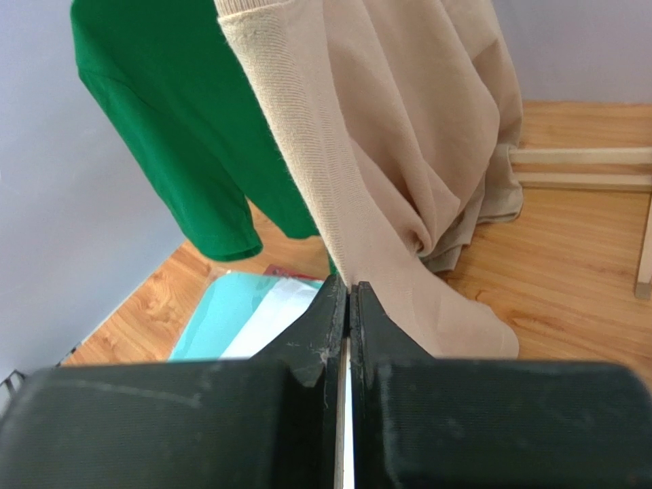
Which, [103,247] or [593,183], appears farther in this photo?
[103,247]

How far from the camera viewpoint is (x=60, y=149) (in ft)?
2.215

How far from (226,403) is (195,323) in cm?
52.2

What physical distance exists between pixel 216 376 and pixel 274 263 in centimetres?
59.0

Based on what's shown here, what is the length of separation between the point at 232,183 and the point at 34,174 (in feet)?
1.219

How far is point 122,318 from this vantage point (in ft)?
2.286

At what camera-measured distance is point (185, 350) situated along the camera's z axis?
508 mm

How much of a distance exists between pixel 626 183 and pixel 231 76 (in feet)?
1.375

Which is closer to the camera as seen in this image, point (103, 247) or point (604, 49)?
point (604, 49)

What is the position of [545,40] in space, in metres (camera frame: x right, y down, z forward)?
(0.282, -0.262, 0.541)

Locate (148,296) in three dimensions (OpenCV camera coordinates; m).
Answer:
(-0.279, 0.082, 0.707)

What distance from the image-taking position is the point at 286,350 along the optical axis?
87mm

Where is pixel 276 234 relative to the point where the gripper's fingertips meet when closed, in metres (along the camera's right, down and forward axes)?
(-0.082, -0.032, 0.519)

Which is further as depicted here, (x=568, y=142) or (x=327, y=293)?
(x=568, y=142)

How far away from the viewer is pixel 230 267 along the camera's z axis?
663 mm

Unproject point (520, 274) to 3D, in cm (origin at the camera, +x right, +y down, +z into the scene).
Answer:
(20.0, 3.1, 43.7)

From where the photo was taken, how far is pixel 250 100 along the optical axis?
454 millimetres

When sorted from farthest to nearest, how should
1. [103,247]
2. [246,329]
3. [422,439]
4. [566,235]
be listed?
[103,247], [246,329], [566,235], [422,439]

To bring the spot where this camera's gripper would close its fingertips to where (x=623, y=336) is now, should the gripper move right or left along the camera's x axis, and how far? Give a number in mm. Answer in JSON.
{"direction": "right", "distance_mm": 244}

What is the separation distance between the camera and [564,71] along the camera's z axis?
21.87 inches

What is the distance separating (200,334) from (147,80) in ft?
0.910

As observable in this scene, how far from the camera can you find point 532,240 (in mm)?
458

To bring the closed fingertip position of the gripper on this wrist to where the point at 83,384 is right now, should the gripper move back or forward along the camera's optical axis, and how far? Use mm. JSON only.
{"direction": "back", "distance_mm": 114}

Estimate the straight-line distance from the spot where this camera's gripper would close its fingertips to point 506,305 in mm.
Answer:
325

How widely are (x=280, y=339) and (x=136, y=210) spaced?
739mm

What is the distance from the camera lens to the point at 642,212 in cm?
42.2

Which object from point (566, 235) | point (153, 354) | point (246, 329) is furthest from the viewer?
point (153, 354)
